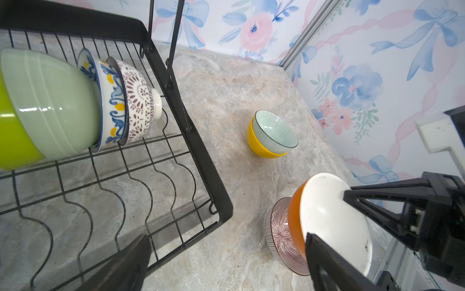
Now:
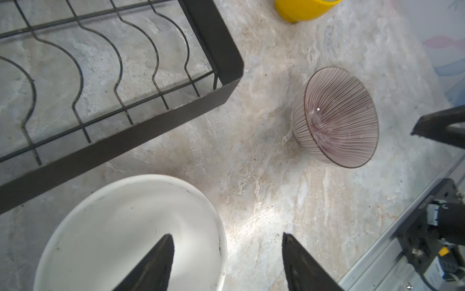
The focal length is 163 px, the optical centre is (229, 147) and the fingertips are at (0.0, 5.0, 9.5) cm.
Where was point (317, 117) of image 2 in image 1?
[281, 227]
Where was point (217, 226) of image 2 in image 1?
out of view
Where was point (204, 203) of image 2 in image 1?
out of view
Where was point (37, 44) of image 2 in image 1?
[93, 185]
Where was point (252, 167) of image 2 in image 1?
[236, 274]
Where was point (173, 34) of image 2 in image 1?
[183, 170]
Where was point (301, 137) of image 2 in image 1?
[269, 246]
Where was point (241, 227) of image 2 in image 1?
out of view
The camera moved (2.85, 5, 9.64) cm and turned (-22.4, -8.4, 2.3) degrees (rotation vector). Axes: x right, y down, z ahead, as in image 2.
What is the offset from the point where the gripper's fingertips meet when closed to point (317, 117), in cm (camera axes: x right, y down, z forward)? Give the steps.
Same point in image 1: (281, 227)
Lens distortion: small, but non-square pixels can throw off triangulation
Depth ≈ 23.5 cm
Right of the camera ≈ 12.8 cm
Down from the camera ≈ -4.2 cm
From the fingertips = (right, down, depth) - fingertips = (12.8, -4.2, 23.5) - (0.0, 5.0, 9.5) = (12.8, -9.2, 14.0) cm
Would closing now pinch that exact spot? no
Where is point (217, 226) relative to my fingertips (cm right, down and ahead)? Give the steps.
Same point in image 1: out of view, so can't triangulate
Depth ≈ 13.2 cm
Right of the camera ≈ -1.0 cm
Down from the camera ≈ 5.9 cm
From the fingertips = (right, down, depth) - fingertips = (-1.0, 5.9, 13.2) - (0.0, 5.0, 9.5) = (-1.0, 0.9, 3.7) cm
Would closing now pinch that exact spot? no
